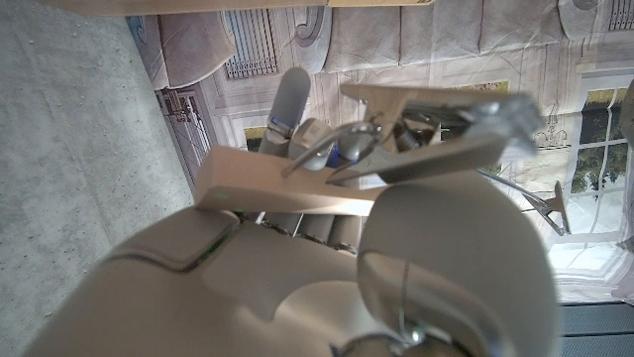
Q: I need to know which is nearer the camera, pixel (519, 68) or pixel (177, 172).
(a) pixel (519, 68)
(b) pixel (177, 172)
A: a
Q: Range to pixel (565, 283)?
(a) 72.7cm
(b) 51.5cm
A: a
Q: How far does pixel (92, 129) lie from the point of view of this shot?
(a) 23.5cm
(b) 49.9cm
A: b
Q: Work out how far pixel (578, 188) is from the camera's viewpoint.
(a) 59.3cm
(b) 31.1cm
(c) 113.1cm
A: a
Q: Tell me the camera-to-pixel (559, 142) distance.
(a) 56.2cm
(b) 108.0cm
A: a
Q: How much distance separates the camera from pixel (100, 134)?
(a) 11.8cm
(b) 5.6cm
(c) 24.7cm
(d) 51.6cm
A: d
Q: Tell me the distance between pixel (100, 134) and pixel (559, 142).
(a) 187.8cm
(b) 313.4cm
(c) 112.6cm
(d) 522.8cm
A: c
